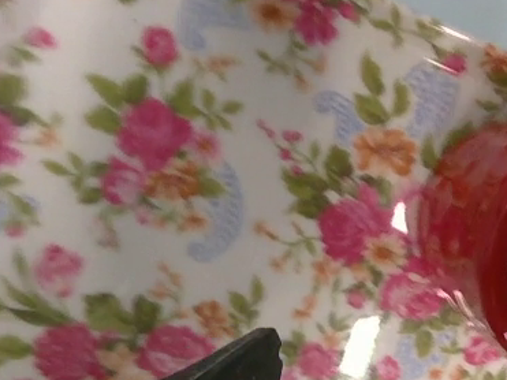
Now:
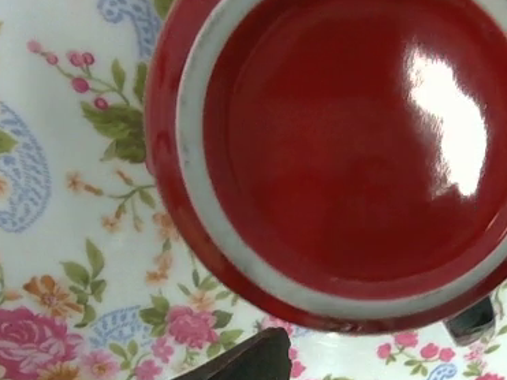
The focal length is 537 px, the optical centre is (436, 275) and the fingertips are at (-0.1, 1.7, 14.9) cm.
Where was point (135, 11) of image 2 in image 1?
[339, 107]
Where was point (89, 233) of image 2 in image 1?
[258, 270]
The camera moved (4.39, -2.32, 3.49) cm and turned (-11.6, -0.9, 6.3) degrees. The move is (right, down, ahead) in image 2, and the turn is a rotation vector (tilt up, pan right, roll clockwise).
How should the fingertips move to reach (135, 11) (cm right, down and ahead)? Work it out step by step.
Match in image 1: (339, 107)
Lens distortion: small
Without the rotation = (339, 107) rotated by (11.6, 0.9, -6.3) degrees = (314, -9)
Parallax in x = 314 - 135 = 179 px
Pixels from centre = 314 - 436 = -122 px
Depth = (focal length * move right - pixels from centre * move ahead) / parallax = (537 * 4.39 - (-122) * 3.49) / 179 = (2357.43 - (-425.78)) / 179 = 2783.21 / 179 = 15.5 cm
Right of the camera: about -8.8 cm
Down from the camera: about -7.8 cm
Offset = (right, down, depth) - fingertips = (-8.8, -7.8, 15.5) - (-0.1, 1.7, 14.9) = (-8.7, -9.5, 0.6) cm
Between the fingers? no
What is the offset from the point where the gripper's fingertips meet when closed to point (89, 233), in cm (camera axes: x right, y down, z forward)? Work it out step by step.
Match in image 1: (258, 270)
Lens distortion: small
Without the rotation = (258, 270) rotated by (11.6, 0.9, -6.3) degrees = (259, 180)
Parallax in x = 259 - 89 = 170 px
Pixels from centre = 259 - 436 = -177 px
Depth = (focal length * move right - pixels from centre * move ahead) / parallax = (537 * 4.39 - (-177) * 3.49) / 170 = (2357.43 - (-617.73)) / 170 = 2975.16 / 170 = 17.5 cm
Right of the camera: about -11.5 cm
Down from the camera: about -1.4 cm
Offset = (right, down, depth) - fingertips = (-11.5, -1.4, 17.5) - (-0.1, 1.7, 14.9) = (-11.4, -3.1, 2.6) cm
Between the fingers? no
